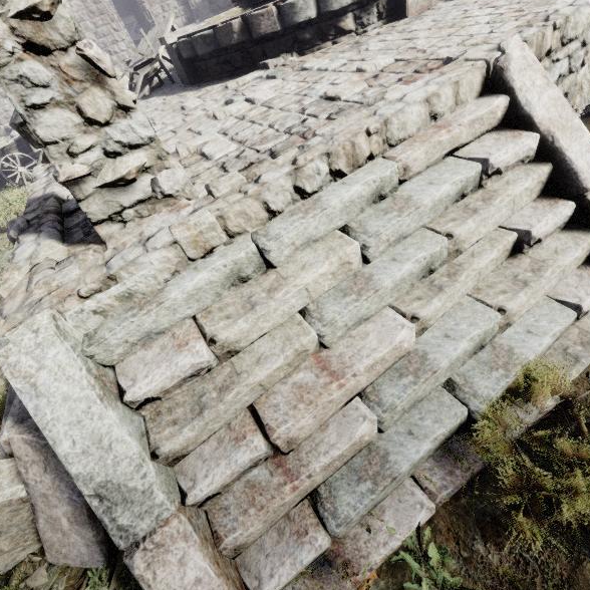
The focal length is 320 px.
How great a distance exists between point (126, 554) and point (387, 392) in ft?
5.22

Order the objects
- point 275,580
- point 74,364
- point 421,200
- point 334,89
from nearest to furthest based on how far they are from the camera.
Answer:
point 74,364
point 275,580
point 421,200
point 334,89

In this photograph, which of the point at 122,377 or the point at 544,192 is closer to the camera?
the point at 122,377

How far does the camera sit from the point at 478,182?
2341 mm

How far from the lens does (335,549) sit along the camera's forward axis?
76.2 inches

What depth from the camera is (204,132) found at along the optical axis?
349 cm

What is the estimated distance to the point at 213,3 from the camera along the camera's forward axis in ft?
71.4

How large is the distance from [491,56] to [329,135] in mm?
1389

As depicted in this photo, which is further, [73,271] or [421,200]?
[421,200]

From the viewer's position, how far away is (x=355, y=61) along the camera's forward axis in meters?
3.84

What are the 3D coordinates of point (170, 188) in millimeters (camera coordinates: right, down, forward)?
(-859, -739, 2213)

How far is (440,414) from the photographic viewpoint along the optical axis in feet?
6.77

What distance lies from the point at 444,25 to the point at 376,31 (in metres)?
1.27

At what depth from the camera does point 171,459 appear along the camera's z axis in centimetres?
176

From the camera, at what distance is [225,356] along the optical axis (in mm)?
1932

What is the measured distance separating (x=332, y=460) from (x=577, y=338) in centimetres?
202

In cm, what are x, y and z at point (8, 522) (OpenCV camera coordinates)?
(-196, 155, 225)

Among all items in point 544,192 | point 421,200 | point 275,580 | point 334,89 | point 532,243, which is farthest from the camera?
point 334,89

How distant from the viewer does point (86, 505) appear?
2.12 metres

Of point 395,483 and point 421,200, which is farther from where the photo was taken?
point 421,200

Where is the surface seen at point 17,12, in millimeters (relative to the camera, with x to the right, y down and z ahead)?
(-1378, -1406, 1589)

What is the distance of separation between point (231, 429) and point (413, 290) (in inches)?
59.0

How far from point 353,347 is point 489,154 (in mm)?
1717
